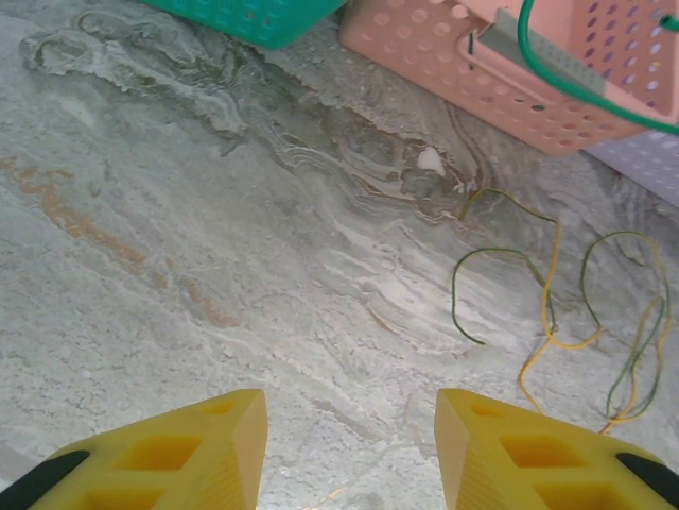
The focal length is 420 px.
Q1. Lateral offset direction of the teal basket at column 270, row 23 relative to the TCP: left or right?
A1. left

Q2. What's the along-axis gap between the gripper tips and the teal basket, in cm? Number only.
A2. 16.6

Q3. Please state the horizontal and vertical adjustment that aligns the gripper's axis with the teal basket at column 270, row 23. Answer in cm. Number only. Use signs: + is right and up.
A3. -4.0, 8.7

